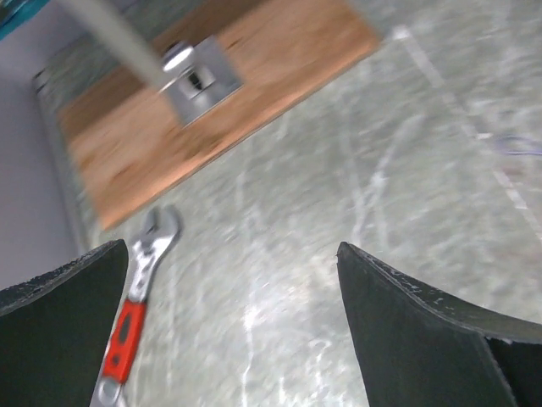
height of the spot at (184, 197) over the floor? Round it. About 0 centimetres.
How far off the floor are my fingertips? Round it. About 29 centimetres.
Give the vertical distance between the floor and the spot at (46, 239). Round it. About 3 centimetres.
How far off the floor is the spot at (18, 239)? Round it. About 8 centimetres.
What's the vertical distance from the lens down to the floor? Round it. About 43 centimetres.
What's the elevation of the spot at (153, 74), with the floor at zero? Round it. About 9 centimetres.
